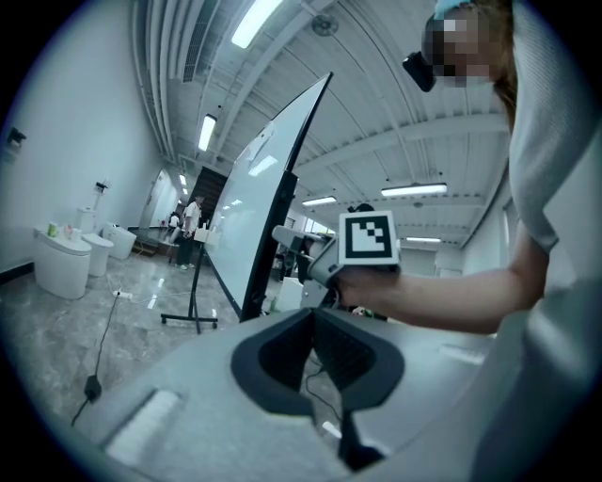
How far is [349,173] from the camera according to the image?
8.737 feet

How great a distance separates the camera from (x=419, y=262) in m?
4.573

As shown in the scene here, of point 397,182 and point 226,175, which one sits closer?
point 397,182

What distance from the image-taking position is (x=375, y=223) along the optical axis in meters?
0.152

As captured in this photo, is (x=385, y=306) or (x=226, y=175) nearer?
(x=385, y=306)

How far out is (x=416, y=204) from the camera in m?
2.316

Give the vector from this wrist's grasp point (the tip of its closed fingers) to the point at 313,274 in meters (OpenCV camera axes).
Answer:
(0.001, -0.009, 0.062)

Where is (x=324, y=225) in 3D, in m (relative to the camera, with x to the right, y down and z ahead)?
(0.691, -0.477, 5.221)

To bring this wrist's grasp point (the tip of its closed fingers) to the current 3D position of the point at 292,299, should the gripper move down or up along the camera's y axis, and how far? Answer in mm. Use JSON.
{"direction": "down", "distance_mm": 835}

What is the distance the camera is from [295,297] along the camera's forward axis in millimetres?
1899

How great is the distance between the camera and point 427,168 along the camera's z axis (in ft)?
5.762

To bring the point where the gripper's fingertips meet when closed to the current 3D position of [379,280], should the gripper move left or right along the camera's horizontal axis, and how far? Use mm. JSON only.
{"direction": "right", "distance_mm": 79}

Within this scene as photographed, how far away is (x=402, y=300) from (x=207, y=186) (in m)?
5.244

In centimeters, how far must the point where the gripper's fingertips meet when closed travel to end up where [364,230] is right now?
9.6

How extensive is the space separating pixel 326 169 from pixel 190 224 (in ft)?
9.700

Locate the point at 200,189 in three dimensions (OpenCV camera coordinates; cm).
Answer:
(-336.8, -155.2, 378.1)

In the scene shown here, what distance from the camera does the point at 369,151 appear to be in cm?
175.0

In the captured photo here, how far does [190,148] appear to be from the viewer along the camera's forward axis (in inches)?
106.31

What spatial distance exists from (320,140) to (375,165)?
104.3cm

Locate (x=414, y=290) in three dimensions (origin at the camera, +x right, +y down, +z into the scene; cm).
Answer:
(12.1, 5.9, 13.2)

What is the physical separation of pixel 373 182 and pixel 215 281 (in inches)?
149.92

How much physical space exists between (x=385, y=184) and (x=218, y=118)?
3.374m

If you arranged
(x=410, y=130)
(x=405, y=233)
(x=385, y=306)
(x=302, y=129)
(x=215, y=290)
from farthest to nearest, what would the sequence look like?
(x=405, y=233) → (x=215, y=290) → (x=410, y=130) → (x=302, y=129) → (x=385, y=306)

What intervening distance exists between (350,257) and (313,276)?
0.052 metres

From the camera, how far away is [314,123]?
1.702 metres

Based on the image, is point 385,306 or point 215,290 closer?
point 385,306

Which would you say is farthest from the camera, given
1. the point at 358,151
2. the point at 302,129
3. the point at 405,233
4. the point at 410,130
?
the point at 405,233
